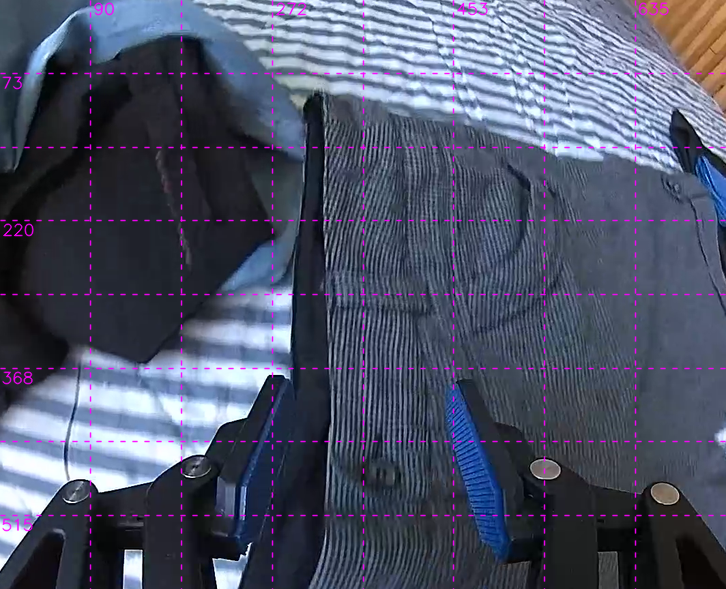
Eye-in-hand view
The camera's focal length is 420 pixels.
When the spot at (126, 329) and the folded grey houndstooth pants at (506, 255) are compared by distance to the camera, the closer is the spot at (126, 329).
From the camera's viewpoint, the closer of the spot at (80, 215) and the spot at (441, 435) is the spot at (80, 215).
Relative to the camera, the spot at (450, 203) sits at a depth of 9.3 inches.
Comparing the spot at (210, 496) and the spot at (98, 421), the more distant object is the spot at (98, 421).
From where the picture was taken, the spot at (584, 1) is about 23.5 inches away.
